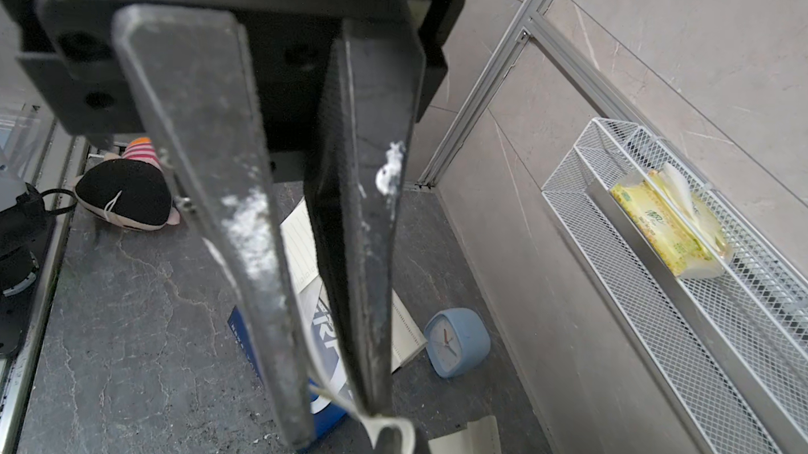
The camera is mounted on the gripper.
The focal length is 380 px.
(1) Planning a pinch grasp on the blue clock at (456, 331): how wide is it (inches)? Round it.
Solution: Approximately 4 in.
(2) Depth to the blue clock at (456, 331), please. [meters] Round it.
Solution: 0.60 m or so.
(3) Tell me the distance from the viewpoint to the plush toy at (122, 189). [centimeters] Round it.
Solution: Approximately 51 cm.
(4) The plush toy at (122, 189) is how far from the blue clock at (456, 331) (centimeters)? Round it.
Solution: Around 51 cm.
